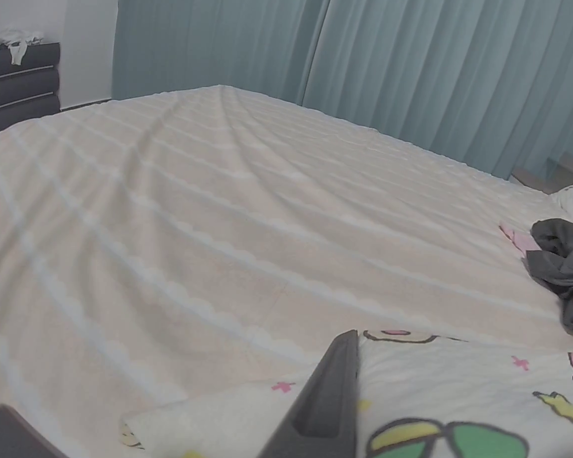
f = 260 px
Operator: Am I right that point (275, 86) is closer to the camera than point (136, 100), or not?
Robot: No
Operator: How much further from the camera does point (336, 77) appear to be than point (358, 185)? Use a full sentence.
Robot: Behind point (358, 185), at a greater camera distance, sits point (336, 77), by 69.7 centimetres.
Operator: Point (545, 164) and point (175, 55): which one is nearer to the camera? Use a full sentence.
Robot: Out of point (545, 164) and point (175, 55), closest to the camera is point (545, 164).
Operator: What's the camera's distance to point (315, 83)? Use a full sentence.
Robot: The image puts point (315, 83) at a depth of 125.4 centimetres.
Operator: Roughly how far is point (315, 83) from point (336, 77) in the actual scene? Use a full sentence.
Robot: The real-world distance between point (315, 83) and point (336, 77) is approximately 11.7 centimetres.
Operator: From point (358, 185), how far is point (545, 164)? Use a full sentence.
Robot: The vector from point (358, 185) to point (545, 164) has a length of 149.7 centimetres.
